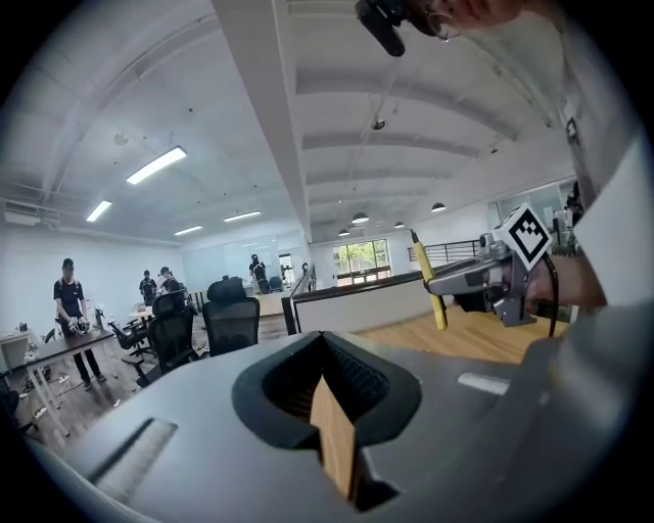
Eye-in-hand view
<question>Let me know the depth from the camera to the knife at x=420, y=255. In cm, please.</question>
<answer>22 centimetres from the camera.</answer>
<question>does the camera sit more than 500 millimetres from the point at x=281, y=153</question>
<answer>Yes</answer>
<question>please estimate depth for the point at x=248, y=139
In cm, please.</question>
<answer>It's 244 centimetres away.</answer>
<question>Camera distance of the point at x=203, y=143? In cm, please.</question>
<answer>Close to 209 centimetres.</answer>
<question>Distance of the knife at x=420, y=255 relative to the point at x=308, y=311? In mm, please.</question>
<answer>Close to 776 millimetres.</answer>
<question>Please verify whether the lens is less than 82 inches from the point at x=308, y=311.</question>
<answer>Yes</answer>
